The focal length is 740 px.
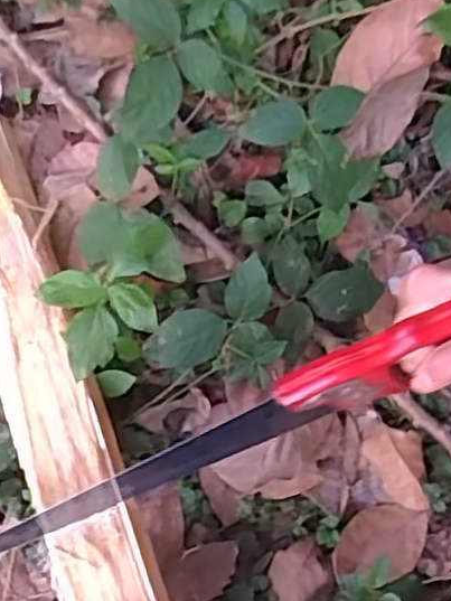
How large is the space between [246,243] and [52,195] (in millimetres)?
167

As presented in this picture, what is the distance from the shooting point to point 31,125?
659mm

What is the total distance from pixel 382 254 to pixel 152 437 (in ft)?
0.777

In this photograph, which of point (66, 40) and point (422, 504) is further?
point (66, 40)

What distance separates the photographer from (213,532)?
56.7 centimetres

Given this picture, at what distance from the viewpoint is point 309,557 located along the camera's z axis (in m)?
0.545

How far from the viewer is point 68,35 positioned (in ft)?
2.107

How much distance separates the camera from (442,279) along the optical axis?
447mm

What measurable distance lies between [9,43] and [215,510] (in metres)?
0.420

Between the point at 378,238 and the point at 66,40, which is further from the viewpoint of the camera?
the point at 66,40

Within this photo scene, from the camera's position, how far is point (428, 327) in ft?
1.441

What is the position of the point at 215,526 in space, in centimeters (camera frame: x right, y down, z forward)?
(-0.8, 17.8, 57.2)

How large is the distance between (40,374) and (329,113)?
28.2 centimetres

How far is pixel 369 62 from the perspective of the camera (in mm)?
615

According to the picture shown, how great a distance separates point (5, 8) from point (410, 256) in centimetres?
40.3

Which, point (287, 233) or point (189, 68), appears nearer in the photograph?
point (189, 68)

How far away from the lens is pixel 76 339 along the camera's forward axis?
1.666 ft

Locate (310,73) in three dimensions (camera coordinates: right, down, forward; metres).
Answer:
(0.073, -0.192, 0.655)

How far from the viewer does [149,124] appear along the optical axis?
1.773 ft

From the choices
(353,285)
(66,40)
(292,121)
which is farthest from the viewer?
(66,40)

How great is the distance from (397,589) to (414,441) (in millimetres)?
111

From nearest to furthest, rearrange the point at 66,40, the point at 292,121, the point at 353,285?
1. the point at 292,121
2. the point at 353,285
3. the point at 66,40

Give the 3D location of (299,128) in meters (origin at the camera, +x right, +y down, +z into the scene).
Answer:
(0.052, -0.119, 0.532)
